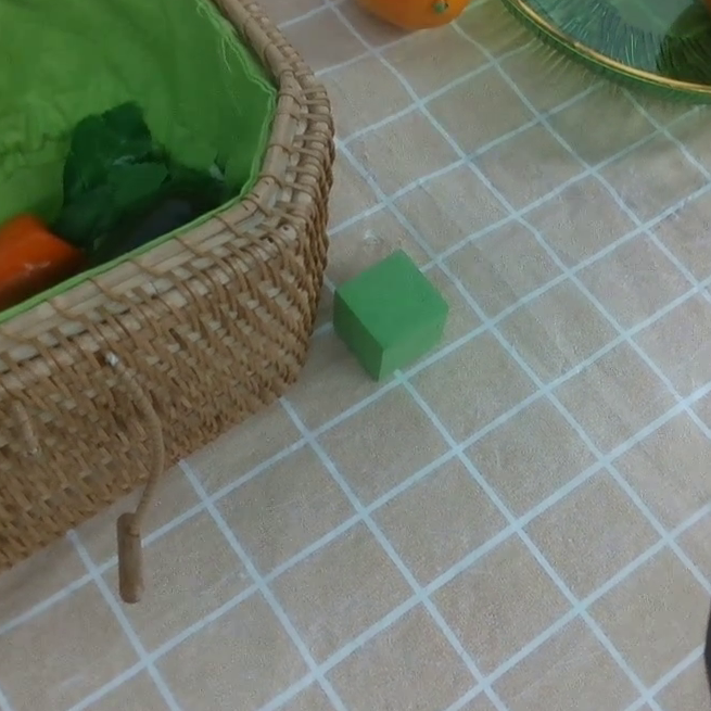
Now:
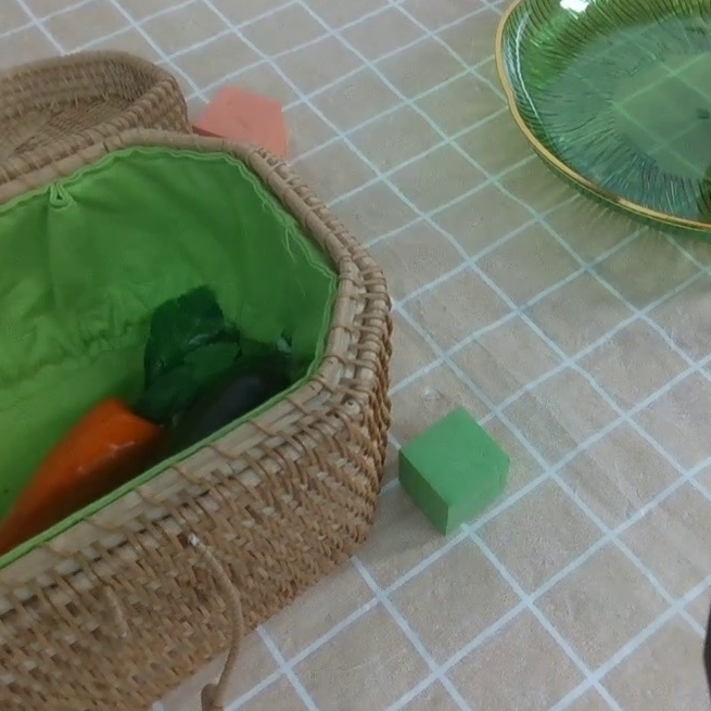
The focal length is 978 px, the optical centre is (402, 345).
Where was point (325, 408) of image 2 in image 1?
[258, 231]
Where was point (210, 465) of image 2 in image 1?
[131, 281]
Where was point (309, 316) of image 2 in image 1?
[245, 139]
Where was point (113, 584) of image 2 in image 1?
[23, 399]
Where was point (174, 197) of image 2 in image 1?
out of view
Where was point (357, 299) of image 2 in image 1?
[298, 118]
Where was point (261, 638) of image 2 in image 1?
[183, 472]
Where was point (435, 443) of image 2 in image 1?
[373, 285]
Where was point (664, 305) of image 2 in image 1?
[616, 163]
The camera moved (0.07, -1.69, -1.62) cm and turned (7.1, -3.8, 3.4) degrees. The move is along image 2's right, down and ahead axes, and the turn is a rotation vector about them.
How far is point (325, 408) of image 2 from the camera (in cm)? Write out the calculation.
Match in image 1: (258, 231)
Lens distortion: small
With the camera's turn undone = (258, 231) rotated by (-7.1, 3.8, -3.4) degrees = (322, 360)
Parallax in y = 360 - 408 = -48 px
Pixels from centre = 360 - 345 = 15 px
Depth = (focal length × move down - pixels from centre × move ahead) / parallax = (978 × (-1.69) - 15 × (-1.62)) / (-48) = (-1652.82 - (-24.3)) / (-48) = -1628.52 / (-48) = 33.9 cm
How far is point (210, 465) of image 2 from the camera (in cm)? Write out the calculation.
Match in image 1: (131, 281)
Lens distortion: small
With the camera's turn undone = (131, 281) rotated by (-7.1, 3.8, -3.4) degrees = (200, 416)
Parallax in y = 416 - 465 = -49 px
Pixels from centre = 416 - 345 = 71 px
Depth = (focal length × move down - pixels from centre × move ahead) / parallax = (978 × (-1.69) - 71 × (-1.62)) / (-49) = (-1652.82 - (-115.02)) / (-49) = -1537.8 / (-49) = 31.4 cm
